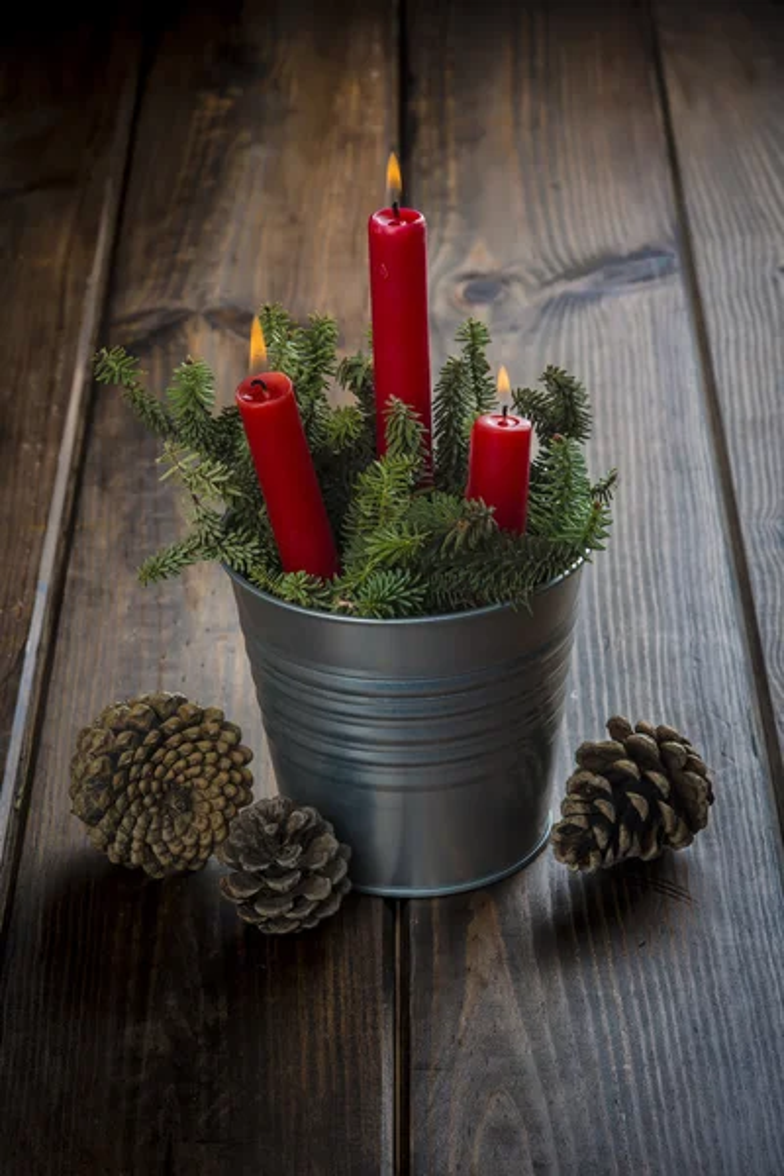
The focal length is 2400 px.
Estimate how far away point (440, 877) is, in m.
0.955
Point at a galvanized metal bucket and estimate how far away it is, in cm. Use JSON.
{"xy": [418, 730], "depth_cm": 90.0}
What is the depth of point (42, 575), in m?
1.125
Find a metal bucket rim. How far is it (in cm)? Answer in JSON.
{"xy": [394, 620], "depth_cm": 86.2}
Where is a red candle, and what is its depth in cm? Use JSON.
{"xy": [400, 308], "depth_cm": 87.4}
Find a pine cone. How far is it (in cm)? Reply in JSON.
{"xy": [159, 783], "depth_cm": 94.2}
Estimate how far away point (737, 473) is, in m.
1.169
